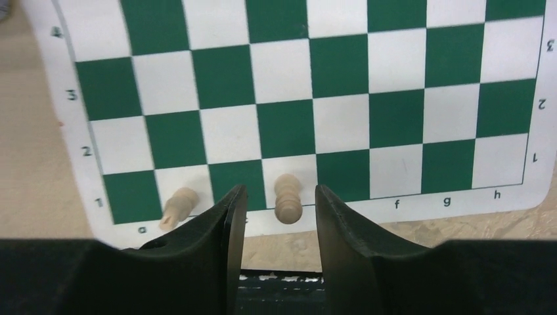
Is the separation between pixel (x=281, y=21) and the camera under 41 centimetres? Yes
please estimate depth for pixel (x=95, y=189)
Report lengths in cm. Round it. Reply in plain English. The estimated depth of pixel (x=95, y=189) from the camera is 20 centimetres.
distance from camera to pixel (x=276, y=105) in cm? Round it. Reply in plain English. The image puts pixel (x=276, y=105) at a depth of 19 centimetres.
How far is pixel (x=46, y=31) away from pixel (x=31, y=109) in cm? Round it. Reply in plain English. From pixel (x=46, y=31) to pixel (x=31, y=109) it is 5 centimetres.
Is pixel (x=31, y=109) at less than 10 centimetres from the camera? No
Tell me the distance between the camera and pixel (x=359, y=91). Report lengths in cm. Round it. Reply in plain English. Relative to the camera, pixel (x=359, y=91) sits at a depth of 18 centimetres.
